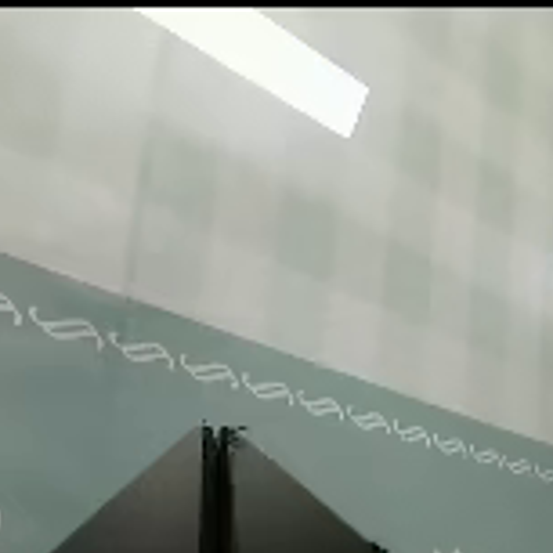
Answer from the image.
I'm wondering how far the point at x=131, y=37 is from the point at x=525, y=323.
A) 305 mm B) 158 mm

A) 305 mm

depth check: the point at x=131, y=37 vs the point at x=471, y=352, which is farther
A) the point at x=131, y=37 B) the point at x=471, y=352

B) the point at x=471, y=352

How far is the point at x=478, y=283 from where the picture was taken?
A) 506 mm B) 1010 mm C) 2019 mm D) 253 mm

A) 506 mm

What depth does the camera see the point at x=525, y=323 at?
A) 802 mm B) 535 mm C) 1202 mm

B) 535 mm

Find the distance between the point at x=453, y=59 and the point at x=478, y=283.
A) 68 mm B) 19 mm C) 130 mm D) 36 mm

C) 130 mm

The point at x=421, y=500 is how far from the camera?
A) 665 mm B) 195 mm C) 442 mm D) 293 mm

C) 442 mm

Tell me the distance from the viewpoint to the point at x=124, y=168.
A) 341 mm B) 235 mm

A) 341 mm

